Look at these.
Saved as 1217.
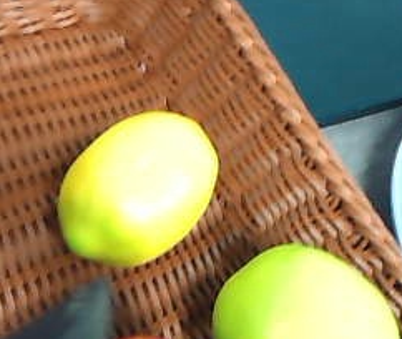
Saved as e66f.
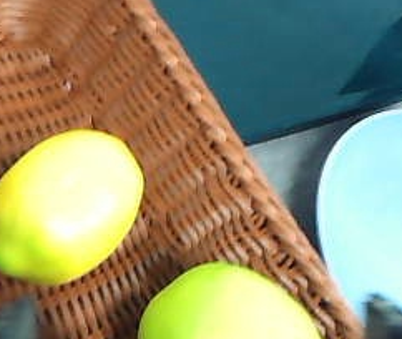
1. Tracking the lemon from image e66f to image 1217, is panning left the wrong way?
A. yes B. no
A.
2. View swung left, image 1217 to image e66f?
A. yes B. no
B.
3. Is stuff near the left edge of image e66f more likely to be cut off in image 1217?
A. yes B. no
B.
